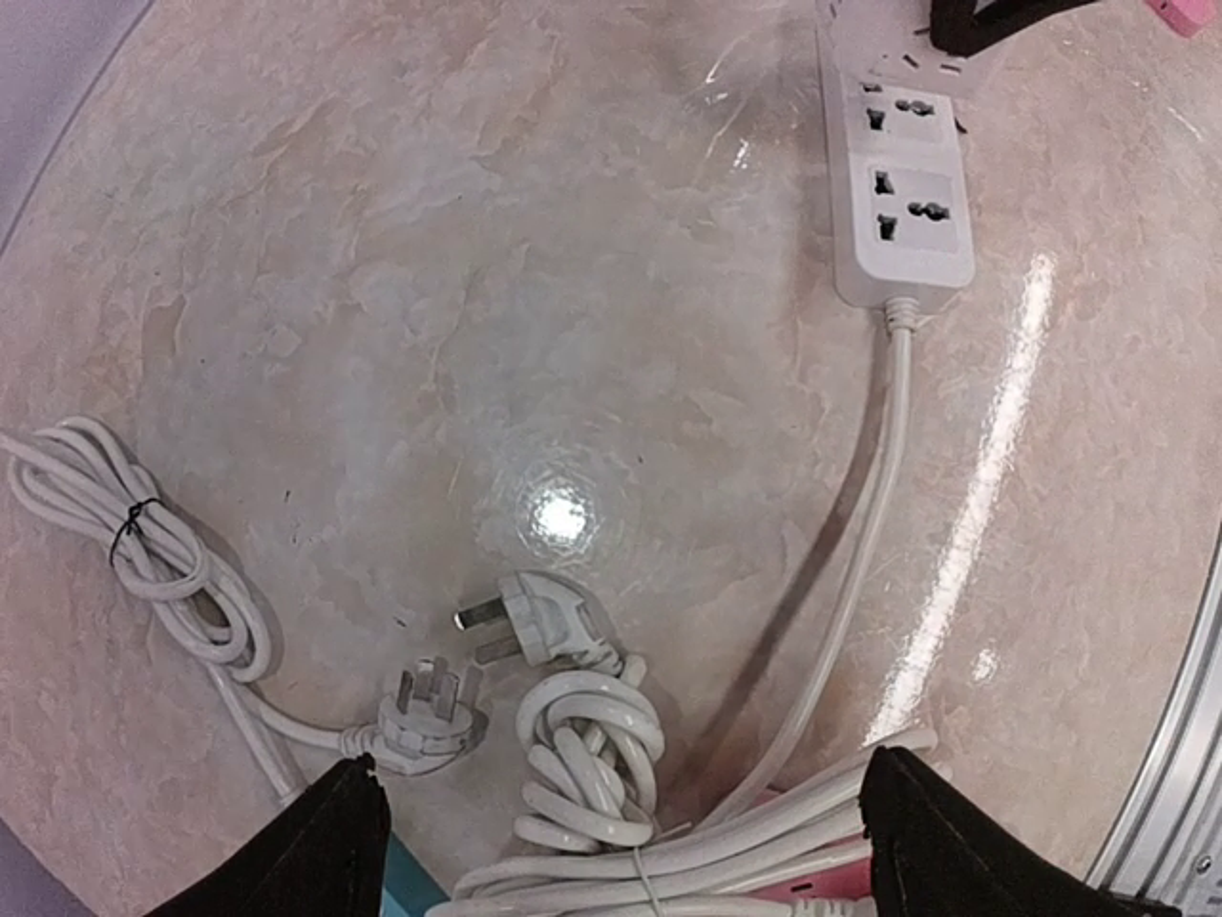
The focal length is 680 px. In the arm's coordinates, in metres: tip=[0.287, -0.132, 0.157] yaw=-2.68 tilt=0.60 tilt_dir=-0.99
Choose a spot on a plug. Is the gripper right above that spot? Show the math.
Plug: at (545, 610)
Spot straight below the gripper: (654, 652)
Offset right in the picture ≈ -0.037 m
Offset up in the picture ≈ 0.018 m
Picture right, in the arm's axes = (cos(yaw), sin(yaw)) = (cos(-2.68), sin(-2.68)) = (-0.895, -0.445)
Picture up, in the arm's axes = (-sin(yaw), cos(yaw)) = (0.445, -0.895)
Move = offset right · picture right + offset up · picture up = -0.037 · (-0.895, -0.445) + 0.018 · (0.445, -0.895) = (0.041, 0.000) m
New position = tip + move = (0.287, -0.132) + (0.041, 0.000) = (0.328, -0.132) m
Length of the move = √(0.041² + 0.000²) = 0.041 m
Lined up (within 0.02 m)? 0.041 ≥ 0.02, so no
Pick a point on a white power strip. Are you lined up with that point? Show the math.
White power strip: at (902, 224)
Spot straight below the gripper: (654, 652)
Offset right in the picture ≈ 0.098 m
Offset up in the picture ≈ 0.152 m
Picture right, in the arm's axes = (cos(yaw), sin(yaw)) = (cos(-2.68), sin(-2.68)) = (-0.895, -0.445)
Picture up, in the arm's axes = (-sin(yaw), cos(yaw)) = (0.445, -0.895)
Move = offset right · picture right + offset up · picture up = 0.098 · (-0.895, -0.445) + 0.152 · (0.445, -0.895) = (-0.020, -0.180) m
New position = tip + move = (0.287, -0.132) + (-0.020, -0.180) = (0.267, -0.312) m
Length of the move = √((-0.020)² + (-0.180)²) = 0.181 m
Lined up (within 0.02 m)? 0.181 ≥ 0.02, so no
